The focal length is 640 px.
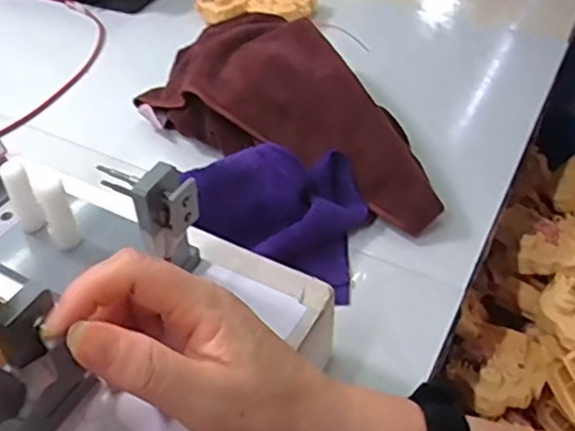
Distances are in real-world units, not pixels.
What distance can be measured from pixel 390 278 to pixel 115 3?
0.542 metres

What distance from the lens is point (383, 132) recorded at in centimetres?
51.3

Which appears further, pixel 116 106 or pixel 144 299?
pixel 116 106

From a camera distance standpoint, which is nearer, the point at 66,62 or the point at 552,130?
the point at 66,62

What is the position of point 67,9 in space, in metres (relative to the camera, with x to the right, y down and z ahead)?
(-0.284, -0.266, 0.793)

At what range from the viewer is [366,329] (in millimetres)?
448

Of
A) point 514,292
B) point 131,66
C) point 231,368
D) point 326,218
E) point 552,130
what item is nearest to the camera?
point 231,368

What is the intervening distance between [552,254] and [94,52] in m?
0.532

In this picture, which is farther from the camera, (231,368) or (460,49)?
(460,49)

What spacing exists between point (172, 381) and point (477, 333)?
371 mm

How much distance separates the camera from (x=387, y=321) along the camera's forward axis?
0.455 m

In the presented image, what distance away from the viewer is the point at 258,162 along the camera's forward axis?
483 millimetres

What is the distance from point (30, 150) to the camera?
60.2 centimetres

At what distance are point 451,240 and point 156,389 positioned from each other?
0.317 meters

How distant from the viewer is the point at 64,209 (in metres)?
0.377

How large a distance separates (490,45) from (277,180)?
385mm

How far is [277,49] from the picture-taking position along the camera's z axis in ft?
1.875

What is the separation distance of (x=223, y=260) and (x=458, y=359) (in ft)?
0.792

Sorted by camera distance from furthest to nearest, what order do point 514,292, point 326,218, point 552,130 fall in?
point 552,130 → point 514,292 → point 326,218

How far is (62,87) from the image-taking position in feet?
2.208

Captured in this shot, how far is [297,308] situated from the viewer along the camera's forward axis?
378mm

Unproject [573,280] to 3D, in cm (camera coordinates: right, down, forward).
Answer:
(24.2, 5.4, 55.7)

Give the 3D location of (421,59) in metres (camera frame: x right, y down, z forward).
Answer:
(0.149, -0.175, 0.710)
